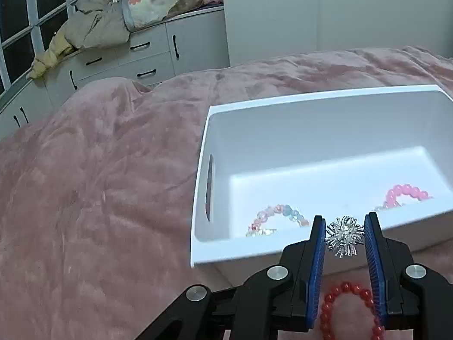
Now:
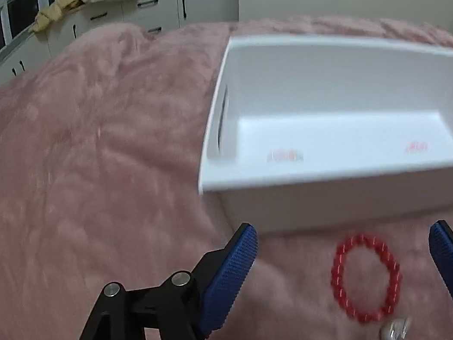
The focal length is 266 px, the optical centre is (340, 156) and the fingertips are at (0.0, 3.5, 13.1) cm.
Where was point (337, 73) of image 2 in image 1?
[315, 128]
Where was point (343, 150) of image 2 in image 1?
[328, 200]
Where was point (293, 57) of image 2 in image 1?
[270, 119]
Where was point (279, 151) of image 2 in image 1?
[267, 208]
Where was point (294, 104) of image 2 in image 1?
[278, 160]
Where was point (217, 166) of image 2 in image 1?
[205, 242]
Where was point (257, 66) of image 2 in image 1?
[238, 131]
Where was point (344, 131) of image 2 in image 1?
[329, 180]
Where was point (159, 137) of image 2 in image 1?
[158, 200]
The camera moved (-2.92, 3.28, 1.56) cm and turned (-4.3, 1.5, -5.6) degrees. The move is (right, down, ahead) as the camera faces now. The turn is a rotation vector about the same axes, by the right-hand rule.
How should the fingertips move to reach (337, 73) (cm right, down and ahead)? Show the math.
Match in image 1: (315, 128)
Lens distortion: too large to triangulate
Depth by eye ≈ 28.9 cm
Right of the camera ≈ -0.4 cm
Down from the camera ≈ -9.4 cm
Offset = (right, down, depth) − fingertips = (-0.4, -9.4, 28.9) − (0.0, 3.5, 13.1) = (-0.4, -12.9, 15.8) cm
Between the fingers? no
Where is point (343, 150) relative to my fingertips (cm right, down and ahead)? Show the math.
Match in image 1: (328, 200)
Lens distortion: small
Without the rotation = (328, 200) rotated by (4.3, -1.5, 5.6) degrees = (318, 178)
Parallax in y = 178 − 150 = 28 px
Pixels from centre = 178 − 156 = 22 px
Depth = (focal length × move down − pixels from centre × move ahead) / parallax = (266 × 3.28 − 22 × 1.56) / 28 = (872.48 − 34.32) / 28 = 838.16 / 28 = 29.9 cm
Right of the camera = (x − centre x) × depth / focal length = (343 − 340) × 29.9 / 266 = 0.3 cm
Down from the camera = (y − centre y) × depth / focal length = (150 − 156) × 29.9 / 266 = -0.7 cm
Offset = (right, down, depth) − fingertips = (0.3, -0.7, 29.9) − (0.0, 3.5, 13.1) = (0.3, -4.2, 16.8) cm
Between the fingers? no
